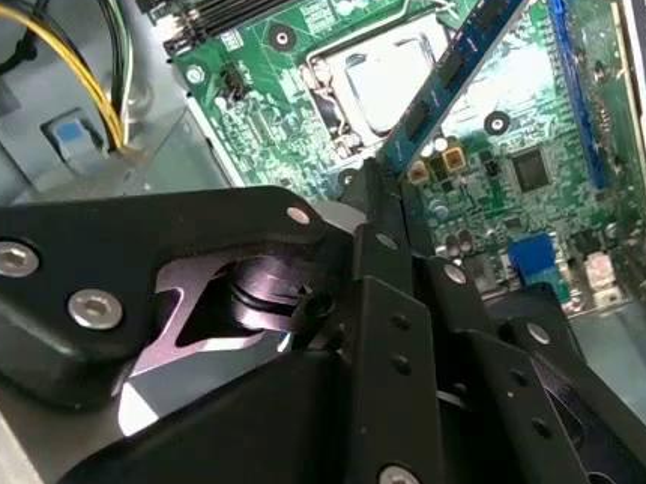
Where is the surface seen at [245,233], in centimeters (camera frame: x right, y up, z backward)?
(-1.3, 0.1, -10.4)

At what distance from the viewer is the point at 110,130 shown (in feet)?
0.89

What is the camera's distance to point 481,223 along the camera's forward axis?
305 mm

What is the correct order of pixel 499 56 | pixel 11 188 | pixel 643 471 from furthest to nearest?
pixel 11 188, pixel 499 56, pixel 643 471

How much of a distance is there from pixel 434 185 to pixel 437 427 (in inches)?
9.03

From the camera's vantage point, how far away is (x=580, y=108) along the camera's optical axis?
0.855 feet

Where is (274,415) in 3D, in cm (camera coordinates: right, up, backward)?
(-0.6, -2.2, -7.4)

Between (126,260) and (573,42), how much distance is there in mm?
218

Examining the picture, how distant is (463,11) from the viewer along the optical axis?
0.25 meters

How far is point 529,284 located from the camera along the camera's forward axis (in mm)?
286

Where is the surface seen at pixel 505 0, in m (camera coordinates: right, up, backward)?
(0.050, 0.066, -0.159)

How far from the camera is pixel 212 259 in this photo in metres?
0.10

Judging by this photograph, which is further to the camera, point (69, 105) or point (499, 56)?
point (69, 105)

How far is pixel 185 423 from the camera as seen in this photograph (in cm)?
6.8

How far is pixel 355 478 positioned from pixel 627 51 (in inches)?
7.17

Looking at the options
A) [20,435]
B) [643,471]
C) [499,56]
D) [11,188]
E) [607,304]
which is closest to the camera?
[20,435]

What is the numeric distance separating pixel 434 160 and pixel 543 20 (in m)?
0.08

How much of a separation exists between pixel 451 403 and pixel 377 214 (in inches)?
2.21

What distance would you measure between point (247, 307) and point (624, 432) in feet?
0.23

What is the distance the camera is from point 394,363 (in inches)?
3.29

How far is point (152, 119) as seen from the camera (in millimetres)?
293

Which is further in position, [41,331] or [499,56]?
[499,56]
